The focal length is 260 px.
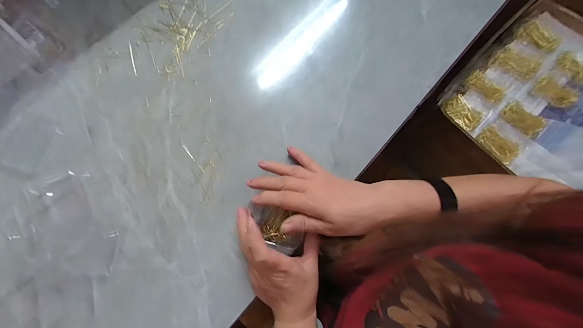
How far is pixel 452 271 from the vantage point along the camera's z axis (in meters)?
0.251

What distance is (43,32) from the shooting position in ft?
1.357

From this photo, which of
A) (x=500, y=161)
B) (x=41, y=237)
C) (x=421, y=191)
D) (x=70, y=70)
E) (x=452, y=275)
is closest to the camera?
(x=452, y=275)

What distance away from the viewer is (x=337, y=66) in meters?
0.403

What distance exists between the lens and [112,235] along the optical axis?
35.9 centimetres

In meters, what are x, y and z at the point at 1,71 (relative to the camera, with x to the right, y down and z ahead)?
(-0.430, -0.137, 0.391)

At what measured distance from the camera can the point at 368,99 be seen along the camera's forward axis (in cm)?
40.3

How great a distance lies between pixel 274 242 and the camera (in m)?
0.342

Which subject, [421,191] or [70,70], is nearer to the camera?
[421,191]

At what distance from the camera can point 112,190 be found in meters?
0.372

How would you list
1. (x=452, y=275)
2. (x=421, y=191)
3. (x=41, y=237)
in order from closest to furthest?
(x=452, y=275) < (x=421, y=191) < (x=41, y=237)

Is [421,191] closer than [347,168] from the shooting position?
Yes

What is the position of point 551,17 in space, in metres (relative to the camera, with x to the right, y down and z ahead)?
(0.514, -0.289, 0.522)

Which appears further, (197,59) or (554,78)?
(554,78)

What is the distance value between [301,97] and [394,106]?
14.1 centimetres

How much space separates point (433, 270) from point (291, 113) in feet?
0.863

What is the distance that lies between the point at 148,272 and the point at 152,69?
29.7cm

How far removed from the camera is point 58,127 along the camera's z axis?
39.5 cm

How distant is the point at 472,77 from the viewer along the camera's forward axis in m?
0.517

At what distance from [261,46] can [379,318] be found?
1.323 ft

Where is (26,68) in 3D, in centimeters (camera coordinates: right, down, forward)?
(-40.1, -14.5, 39.9)

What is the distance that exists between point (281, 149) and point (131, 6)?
35.0 cm

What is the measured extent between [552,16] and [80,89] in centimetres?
86.3
